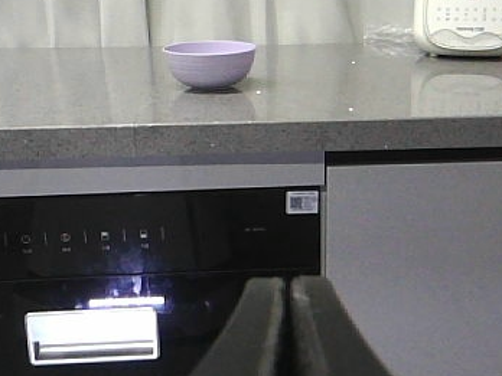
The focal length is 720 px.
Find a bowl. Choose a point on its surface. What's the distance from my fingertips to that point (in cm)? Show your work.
Where the fingertips would meet: pixel (289, 331), depth ≈ 12.0 cm
Bowl: pixel (211, 65), depth ≈ 96.6 cm
Forward = object depth − fingertip depth = 96.6 − 12.0 = 84.6 cm
Right of the fingertips ≈ -10.5 cm
Down from the fingertips ≈ -14.7 cm
Straight-line distance = √(forward² + right² + down²) = √(84.6² + (-10.5)² + (-14.7)²) = 86.5 cm
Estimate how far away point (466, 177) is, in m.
0.888
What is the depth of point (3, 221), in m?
0.873
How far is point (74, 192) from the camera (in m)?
0.867
